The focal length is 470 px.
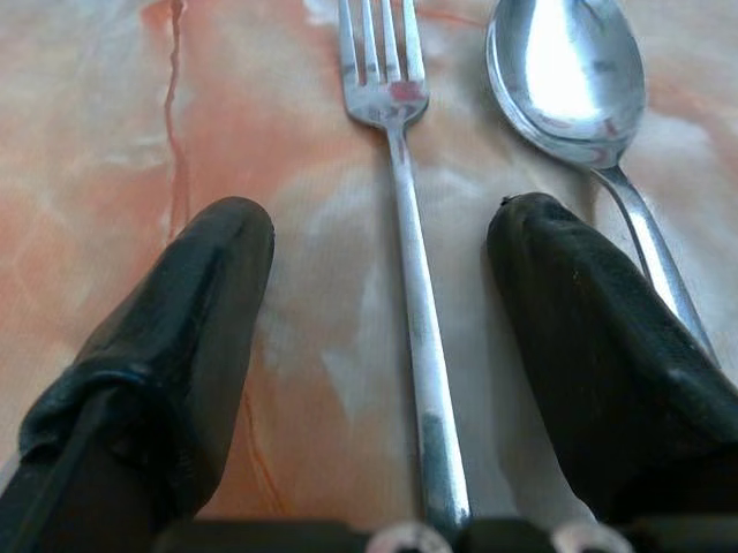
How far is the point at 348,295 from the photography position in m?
0.10

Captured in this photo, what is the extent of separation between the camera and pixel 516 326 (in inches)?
3.55

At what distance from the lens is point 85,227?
0.376 ft

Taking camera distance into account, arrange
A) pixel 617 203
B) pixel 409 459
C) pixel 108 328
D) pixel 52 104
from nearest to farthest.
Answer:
pixel 108 328 → pixel 409 459 → pixel 617 203 → pixel 52 104

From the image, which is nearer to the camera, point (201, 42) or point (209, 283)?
point (209, 283)

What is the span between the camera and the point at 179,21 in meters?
0.15

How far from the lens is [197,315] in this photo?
0.06 metres

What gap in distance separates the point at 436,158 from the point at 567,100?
0.04 metres

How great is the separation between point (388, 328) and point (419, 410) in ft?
0.06

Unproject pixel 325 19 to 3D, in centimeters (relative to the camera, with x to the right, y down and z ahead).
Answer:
(-1.3, -8.1, 14.8)

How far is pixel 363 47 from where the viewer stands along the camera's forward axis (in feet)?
0.46

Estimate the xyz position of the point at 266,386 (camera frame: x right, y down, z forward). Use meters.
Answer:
(-0.019, 0.022, 0.090)

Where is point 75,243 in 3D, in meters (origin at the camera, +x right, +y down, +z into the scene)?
(-0.070, -0.007, 0.112)

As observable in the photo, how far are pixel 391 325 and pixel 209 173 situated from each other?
0.07 m

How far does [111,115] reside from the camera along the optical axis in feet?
0.44

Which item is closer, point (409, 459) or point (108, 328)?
point (108, 328)

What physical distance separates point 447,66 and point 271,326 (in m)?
0.09

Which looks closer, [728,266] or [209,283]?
[209,283]

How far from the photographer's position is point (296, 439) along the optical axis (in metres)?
0.09

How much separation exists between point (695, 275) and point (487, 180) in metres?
0.05

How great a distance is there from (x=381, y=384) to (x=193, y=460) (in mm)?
39

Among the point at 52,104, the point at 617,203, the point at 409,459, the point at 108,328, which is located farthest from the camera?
the point at 52,104

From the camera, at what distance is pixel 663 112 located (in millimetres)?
128
